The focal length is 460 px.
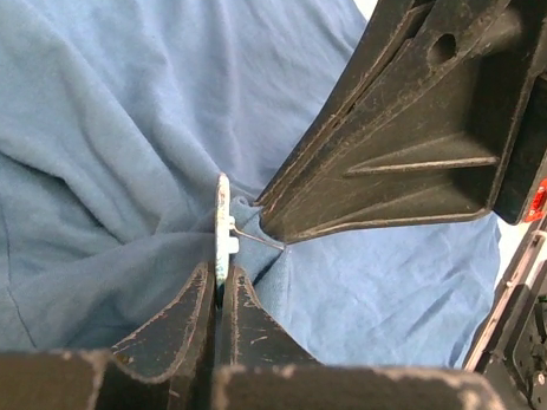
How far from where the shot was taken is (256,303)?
0.110m

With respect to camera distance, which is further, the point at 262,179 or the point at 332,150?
the point at 262,179

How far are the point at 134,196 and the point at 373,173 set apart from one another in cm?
10.2

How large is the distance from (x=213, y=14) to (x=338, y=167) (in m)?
0.202

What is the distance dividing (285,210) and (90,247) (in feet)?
0.289

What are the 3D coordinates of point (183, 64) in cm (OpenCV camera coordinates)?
(-5.4, -8.4, 27.8)

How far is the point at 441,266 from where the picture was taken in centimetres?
39.3

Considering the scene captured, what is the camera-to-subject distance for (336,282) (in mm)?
309

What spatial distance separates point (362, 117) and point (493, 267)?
36.6 centimetres

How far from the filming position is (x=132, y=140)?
0.202m

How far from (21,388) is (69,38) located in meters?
0.239

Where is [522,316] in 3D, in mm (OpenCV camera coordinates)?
(251, 113, 477)

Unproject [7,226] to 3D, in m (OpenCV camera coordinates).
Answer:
(-0.107, 0.008, 0.178)

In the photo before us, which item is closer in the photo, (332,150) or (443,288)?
(332,150)

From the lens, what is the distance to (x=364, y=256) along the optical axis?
33.7 cm

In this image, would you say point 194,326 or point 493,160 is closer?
point 194,326

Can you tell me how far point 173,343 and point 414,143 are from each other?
105mm

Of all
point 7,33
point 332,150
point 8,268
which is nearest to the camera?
point 332,150

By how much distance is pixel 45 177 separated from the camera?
0.629ft

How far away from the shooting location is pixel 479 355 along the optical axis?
422 mm

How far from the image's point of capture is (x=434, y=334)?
35.3 cm

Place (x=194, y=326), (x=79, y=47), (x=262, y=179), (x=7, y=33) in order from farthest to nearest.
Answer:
(x=262, y=179)
(x=79, y=47)
(x=7, y=33)
(x=194, y=326)

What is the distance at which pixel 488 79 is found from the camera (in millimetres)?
144
